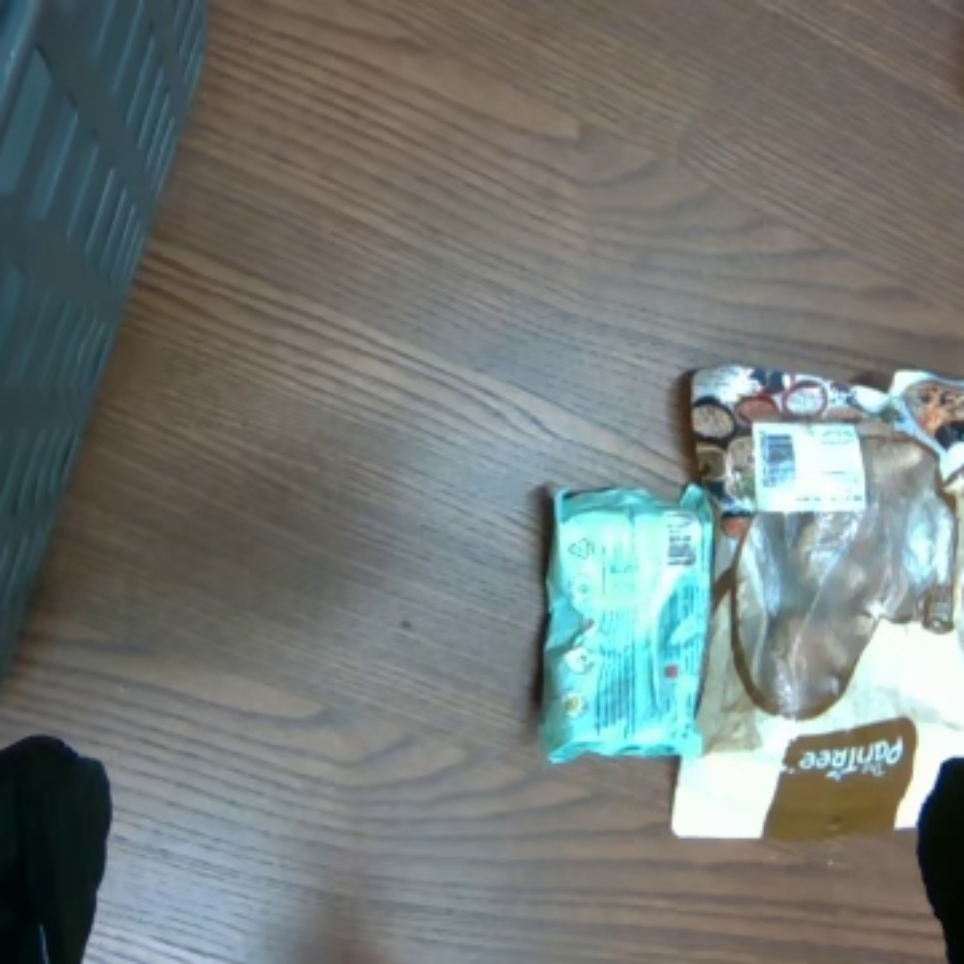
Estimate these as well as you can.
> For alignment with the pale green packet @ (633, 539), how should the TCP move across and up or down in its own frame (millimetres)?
54 mm right, then 117 mm down.
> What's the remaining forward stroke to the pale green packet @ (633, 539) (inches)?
Roughly 10.3 in.
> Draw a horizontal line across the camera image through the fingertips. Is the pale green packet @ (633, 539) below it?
No.
